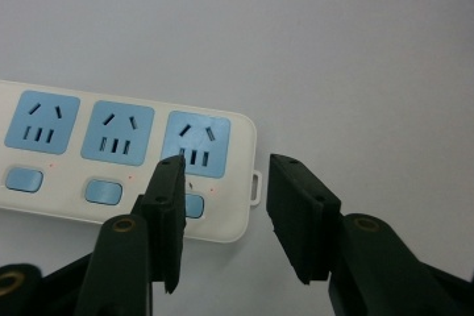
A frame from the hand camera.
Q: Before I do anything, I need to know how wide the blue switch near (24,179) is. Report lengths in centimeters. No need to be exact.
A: 1 cm.
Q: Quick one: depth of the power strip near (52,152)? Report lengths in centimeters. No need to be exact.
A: 15 cm.
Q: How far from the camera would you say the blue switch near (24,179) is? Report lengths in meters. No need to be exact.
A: 0.15 m.
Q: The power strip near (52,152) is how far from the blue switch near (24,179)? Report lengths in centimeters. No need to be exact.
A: 2 cm.
